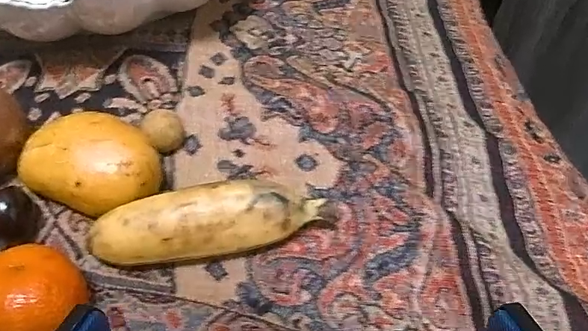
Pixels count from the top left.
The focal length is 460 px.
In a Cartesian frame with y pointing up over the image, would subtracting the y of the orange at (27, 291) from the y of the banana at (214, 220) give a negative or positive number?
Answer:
positive
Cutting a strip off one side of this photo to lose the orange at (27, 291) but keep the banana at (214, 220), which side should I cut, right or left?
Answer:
left
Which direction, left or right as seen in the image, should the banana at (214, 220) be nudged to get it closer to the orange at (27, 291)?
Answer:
left
